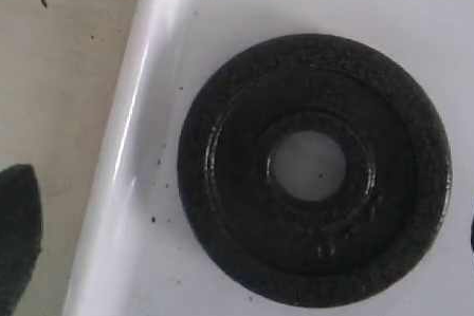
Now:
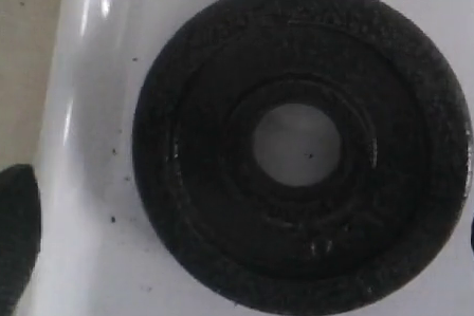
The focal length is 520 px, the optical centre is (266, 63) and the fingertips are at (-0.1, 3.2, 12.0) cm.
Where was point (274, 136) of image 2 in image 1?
[292, 158]
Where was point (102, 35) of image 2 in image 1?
[157, 66]
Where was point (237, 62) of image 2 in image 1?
[268, 92]
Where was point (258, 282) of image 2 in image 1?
[274, 276]
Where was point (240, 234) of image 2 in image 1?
[262, 231]
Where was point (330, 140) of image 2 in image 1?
[338, 163]
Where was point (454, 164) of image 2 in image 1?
[435, 187]
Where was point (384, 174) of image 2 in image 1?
[380, 193]
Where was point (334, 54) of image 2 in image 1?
[345, 94]
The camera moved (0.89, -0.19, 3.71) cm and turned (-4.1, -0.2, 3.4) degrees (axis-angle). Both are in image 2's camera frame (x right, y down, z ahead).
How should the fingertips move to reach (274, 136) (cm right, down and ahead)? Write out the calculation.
In image 1: (292, 158)
Lens distortion: small
With the camera's turn undone = (292, 158) rotated by (4.1, 0.2, -3.4) degrees = (298, 118)
Parallax in x = 298 − 274 = 24 px
Pixels from centre = 298 − 266 = 32 px
Depth = (focal length × move right − pixels from centre × move ahead) / parallax = (520 × 0.89 − 32 × 3.71) / 24 = (462.8 − 118.72) / 24 = 344.08 / 24 = 14.3 cm
Right of the camera = (x − centre x) × depth / focal length = (274 − 266) × 14.3 / 520 = 0.2 cm
Down from the camera = (y − centre y) × depth / focal length = (136 − 63) × 14.3 / 520 = 2.0 cm
From the fingertips = (right, down, depth) − fingertips = (0.2, 2.0, 14.3) − (-0.1, 3.2, 12.0) = (0.3, -1.2, 2.3) cm
Between the fingers? no
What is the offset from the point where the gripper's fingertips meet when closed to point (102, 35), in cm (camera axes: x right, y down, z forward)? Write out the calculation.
In image 1: (157, 66)
Lens distortion: small
With the camera's turn undone = (157, 66) rotated by (4.1, 0.2, -3.4) degrees = (158, 35)
Parallax in x = 158 − 102 = 56 px
Pixels from centre = 158 − 266 = -108 px
Depth = (focal length × move right − pixels from centre × move ahead) / parallax = (520 × 0.89 − (-108) × 3.71) / 56 = (462.8 − (-400.68)) / 56 = 863.48 / 56 = 15.4 cm
Right of the camera = (x − centre x) × depth / focal length = (102 − 266) × 15.4 / 520 = -4.9 cm
Down from the camera = (y − centre y) × depth / focal length = (35 − 63) × 15.4 / 520 = -0.8 cm
From the fingertips = (right, down, depth) − fingertips = (-4.9, -0.8, 15.4) − (-0.1, 3.2, 12.0) = (-4.8, -4.0, 3.4) cm
Between the fingers? no
